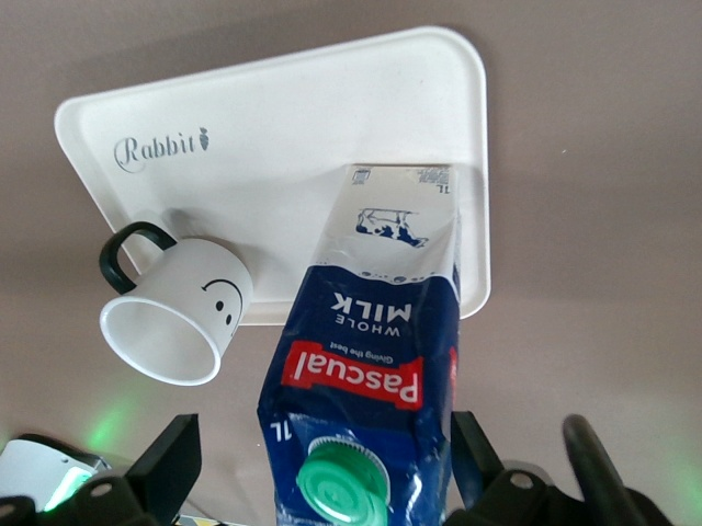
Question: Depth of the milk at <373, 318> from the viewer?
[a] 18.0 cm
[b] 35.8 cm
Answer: a

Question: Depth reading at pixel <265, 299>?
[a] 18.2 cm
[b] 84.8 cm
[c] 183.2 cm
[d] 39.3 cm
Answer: d

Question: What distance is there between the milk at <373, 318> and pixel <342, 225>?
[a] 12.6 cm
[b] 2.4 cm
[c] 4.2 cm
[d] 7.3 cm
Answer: d

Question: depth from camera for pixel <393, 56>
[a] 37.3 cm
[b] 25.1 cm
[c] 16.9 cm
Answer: b

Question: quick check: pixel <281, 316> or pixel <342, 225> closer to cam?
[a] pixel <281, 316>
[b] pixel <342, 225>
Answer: b

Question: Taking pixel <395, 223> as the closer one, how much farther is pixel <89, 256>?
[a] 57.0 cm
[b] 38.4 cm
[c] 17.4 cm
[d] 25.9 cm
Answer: c

